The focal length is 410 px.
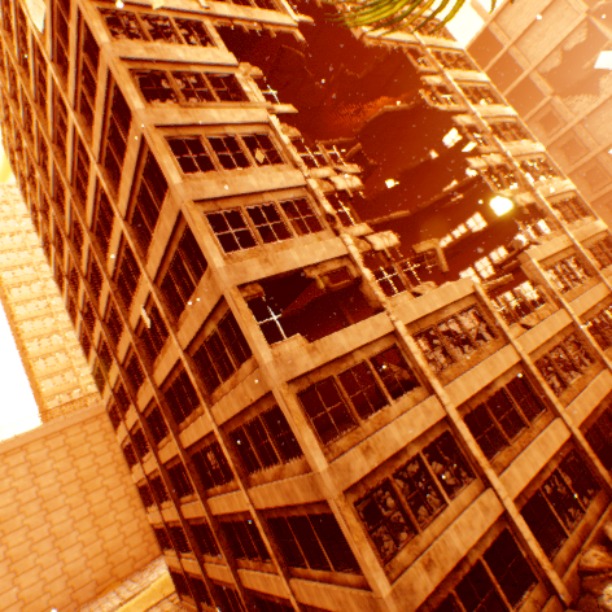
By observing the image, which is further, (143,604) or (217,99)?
(143,604)

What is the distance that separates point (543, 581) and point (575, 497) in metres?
3.39

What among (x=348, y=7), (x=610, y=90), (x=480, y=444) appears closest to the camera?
(x=480, y=444)

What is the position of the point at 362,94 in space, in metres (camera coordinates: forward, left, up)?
(28.05, -3.68, 14.22)

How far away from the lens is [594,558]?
13.0 metres

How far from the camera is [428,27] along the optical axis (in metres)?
28.6

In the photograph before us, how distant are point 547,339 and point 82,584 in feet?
158

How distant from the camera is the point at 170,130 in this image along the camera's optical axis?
43.2ft

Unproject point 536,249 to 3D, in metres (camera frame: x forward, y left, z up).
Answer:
(20.82, -10.95, 2.72)

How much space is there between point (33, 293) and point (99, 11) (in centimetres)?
5687

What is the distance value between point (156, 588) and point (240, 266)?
116ft

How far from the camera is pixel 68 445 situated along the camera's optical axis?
4539 centimetres

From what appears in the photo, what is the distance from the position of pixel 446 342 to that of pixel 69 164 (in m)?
19.9

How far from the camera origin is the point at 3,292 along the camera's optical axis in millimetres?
61517

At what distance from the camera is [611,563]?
1260 cm

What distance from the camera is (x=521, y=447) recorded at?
564 inches

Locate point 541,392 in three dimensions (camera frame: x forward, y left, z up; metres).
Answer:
(16.06, -8.60, -3.17)

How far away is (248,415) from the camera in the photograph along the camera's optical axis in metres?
12.8

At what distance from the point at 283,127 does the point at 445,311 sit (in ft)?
30.6

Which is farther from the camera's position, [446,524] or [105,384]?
[105,384]

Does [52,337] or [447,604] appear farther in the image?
[52,337]

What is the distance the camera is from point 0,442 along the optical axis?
42.3 metres

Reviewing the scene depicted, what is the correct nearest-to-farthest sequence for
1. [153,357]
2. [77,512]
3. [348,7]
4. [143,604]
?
[153,357] → [348,7] → [143,604] → [77,512]
